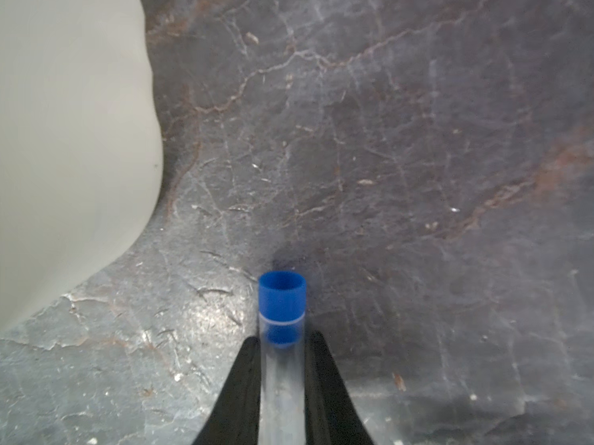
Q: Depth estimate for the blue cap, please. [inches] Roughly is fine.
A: 4
